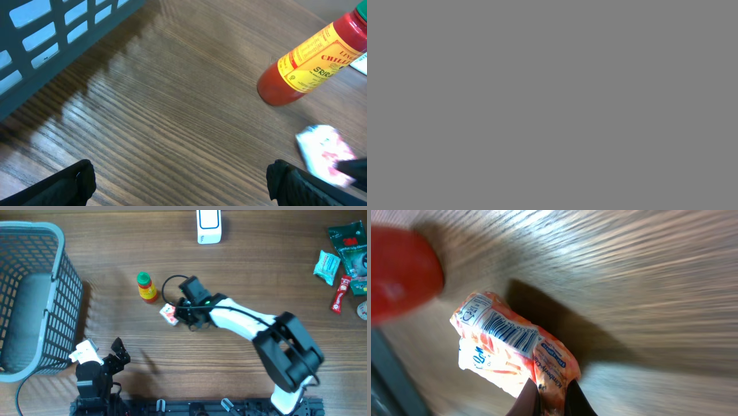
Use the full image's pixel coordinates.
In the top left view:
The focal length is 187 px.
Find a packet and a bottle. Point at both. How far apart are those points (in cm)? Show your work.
Packet: pixel (327, 147), depth ≈ 24.1 cm
Bottle: pixel (312, 54), depth ≈ 21.0 cm
Gap in the image plane ≈ 12.0 cm
Depth gap = 24.1 - 21.0 = 3.1 cm
Straight-line distance = √(gap in the image plane² + depth gap²) = √(12.0² + 3.1²) = 12.4 cm
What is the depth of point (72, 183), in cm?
7.8
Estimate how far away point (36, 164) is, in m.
0.16
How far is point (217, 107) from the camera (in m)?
0.25
